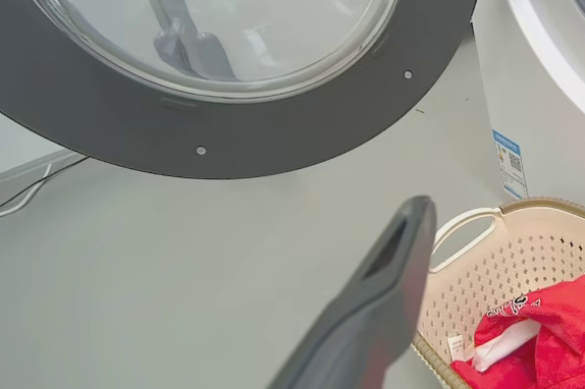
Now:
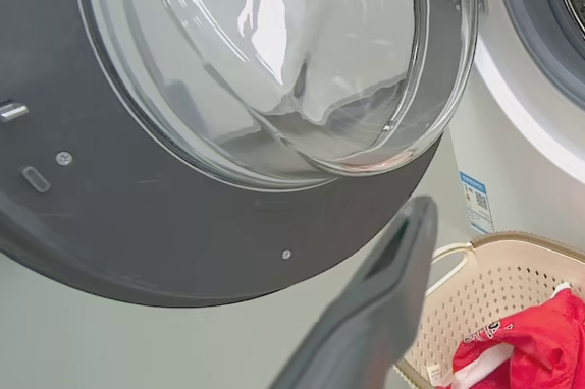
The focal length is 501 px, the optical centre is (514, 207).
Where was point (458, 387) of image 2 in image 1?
[479, 363]
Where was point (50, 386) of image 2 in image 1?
[80, 333]
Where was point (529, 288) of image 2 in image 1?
[562, 260]
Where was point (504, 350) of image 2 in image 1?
[531, 327]
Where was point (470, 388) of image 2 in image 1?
[492, 365]
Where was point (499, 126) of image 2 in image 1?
[536, 79]
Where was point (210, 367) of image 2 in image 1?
[232, 323]
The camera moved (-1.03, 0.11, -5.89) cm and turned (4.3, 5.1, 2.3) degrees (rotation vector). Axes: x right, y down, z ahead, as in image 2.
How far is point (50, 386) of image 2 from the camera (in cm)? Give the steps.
Same point in image 1: (80, 333)
Lens distortion: too large to triangulate
Depth by eye ≈ 64.2 cm
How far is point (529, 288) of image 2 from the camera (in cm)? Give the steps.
Same point in image 1: (562, 260)
Lens distortion: small
Without the rotation = (562, 260) rotated by (-4.3, -5.1, -2.3) degrees = (520, 297)
Shift in x = 520 − 529 = -9 px, too small to triangulate
Depth by eye ≈ 60.6 cm
